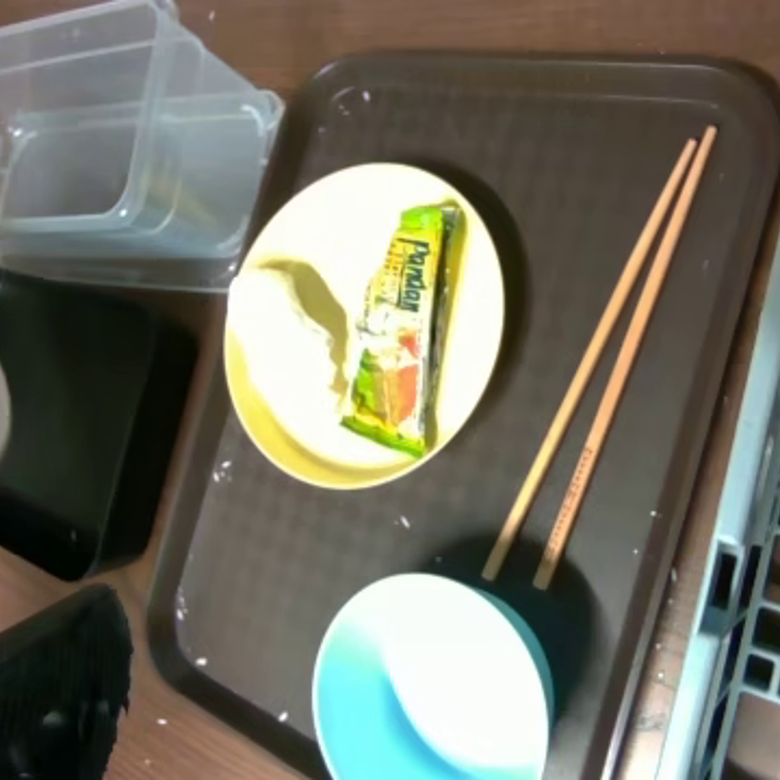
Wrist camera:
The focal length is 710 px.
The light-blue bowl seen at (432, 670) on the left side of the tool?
yes
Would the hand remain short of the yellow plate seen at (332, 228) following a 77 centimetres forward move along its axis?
no
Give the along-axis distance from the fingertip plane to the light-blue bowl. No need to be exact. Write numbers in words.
nineteen centimetres
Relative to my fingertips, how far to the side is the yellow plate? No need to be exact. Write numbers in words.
left by eight centimetres
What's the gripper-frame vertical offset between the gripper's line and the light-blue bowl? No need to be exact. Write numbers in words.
down by twenty-one centimetres
